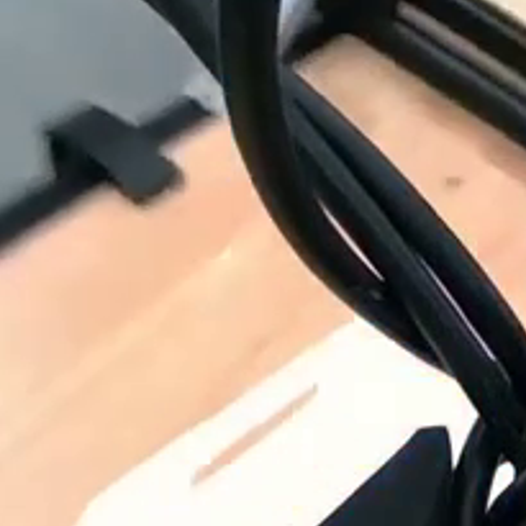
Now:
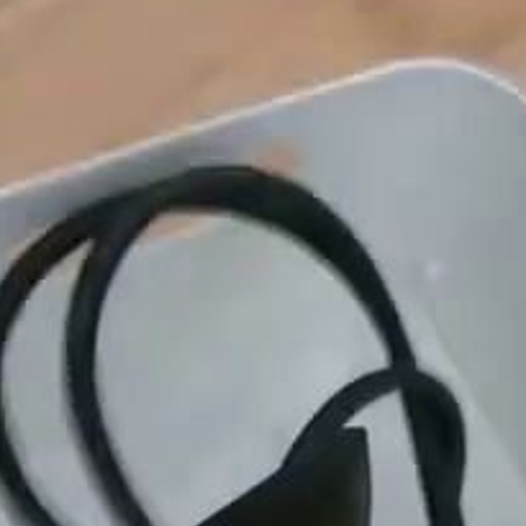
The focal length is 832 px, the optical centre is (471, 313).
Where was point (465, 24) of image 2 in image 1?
hidden
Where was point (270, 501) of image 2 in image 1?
on the gripper
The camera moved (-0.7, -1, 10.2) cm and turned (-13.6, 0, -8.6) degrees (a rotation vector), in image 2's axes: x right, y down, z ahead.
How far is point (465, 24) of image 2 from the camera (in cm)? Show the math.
Match in image 1: hidden, so can't triangulate
Depth ≈ 26.8 cm
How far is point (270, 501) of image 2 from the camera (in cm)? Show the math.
Match in image 1: it moves with the camera, so can't triangulate
Depth ≈ 8.1 cm
